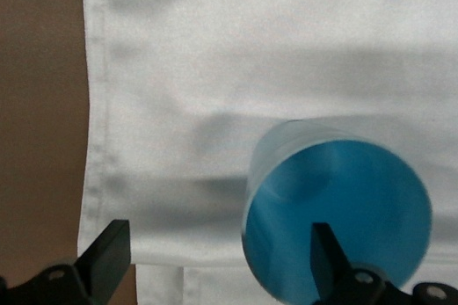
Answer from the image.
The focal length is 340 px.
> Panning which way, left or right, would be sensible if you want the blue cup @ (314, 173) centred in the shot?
right
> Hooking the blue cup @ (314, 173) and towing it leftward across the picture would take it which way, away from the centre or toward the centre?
toward the centre
